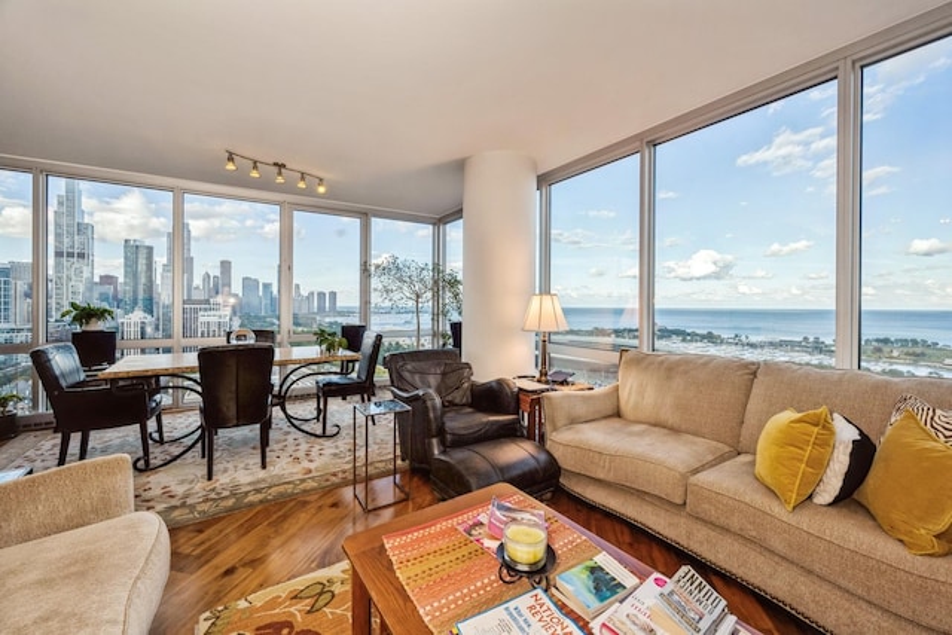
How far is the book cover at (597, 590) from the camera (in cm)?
111.2
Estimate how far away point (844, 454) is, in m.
1.54
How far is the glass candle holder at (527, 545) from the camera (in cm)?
117.5
